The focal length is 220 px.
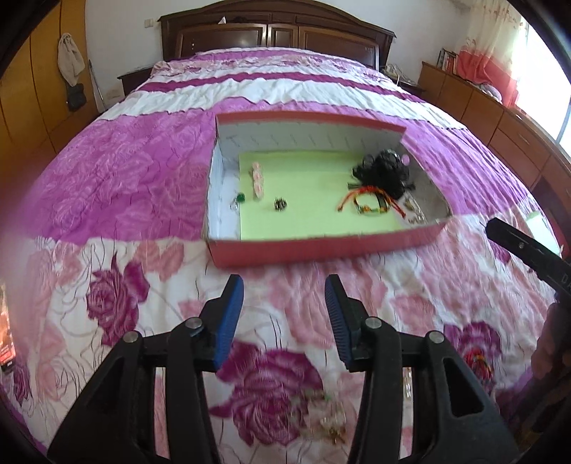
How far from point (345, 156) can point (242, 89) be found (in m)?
0.421

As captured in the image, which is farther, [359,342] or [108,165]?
[108,165]

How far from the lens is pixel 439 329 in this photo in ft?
0.527

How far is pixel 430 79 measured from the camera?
1.425 m

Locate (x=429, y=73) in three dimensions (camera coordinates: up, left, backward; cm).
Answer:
(156.1, -149.8, -142.2)

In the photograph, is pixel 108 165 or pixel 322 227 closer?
pixel 322 227

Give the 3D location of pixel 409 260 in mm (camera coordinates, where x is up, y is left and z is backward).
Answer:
(-38, -145, -217)

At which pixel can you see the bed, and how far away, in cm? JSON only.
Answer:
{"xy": [118, 171], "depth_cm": 26.6}

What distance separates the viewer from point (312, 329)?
169mm

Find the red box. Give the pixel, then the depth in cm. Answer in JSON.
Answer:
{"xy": [321, 246], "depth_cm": 18.6}

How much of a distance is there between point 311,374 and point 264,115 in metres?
0.273

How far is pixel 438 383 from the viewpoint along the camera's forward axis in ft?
0.133

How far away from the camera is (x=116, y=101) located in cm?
143.3

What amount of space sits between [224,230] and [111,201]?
17.7cm

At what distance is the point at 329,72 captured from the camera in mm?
884

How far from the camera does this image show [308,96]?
1.808 ft

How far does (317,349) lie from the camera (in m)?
0.157

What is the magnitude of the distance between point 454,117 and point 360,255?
2058 millimetres

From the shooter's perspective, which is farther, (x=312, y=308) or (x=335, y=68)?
(x=335, y=68)
